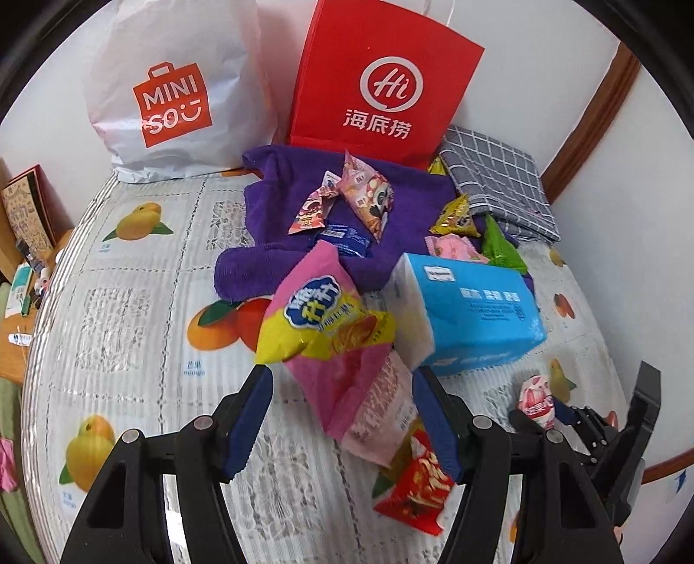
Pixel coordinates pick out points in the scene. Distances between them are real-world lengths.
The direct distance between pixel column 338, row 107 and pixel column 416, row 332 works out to 29.4 centimetres.
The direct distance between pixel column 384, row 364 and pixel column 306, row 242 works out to 13.7 centimetres.
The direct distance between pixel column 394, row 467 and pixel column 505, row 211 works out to 39.5 centimetres.
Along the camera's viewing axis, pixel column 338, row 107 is 28.0 centimetres out.
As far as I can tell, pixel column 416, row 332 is 18.9 centimetres from the camera.
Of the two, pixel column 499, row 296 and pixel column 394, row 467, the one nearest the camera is pixel column 394, row 467.
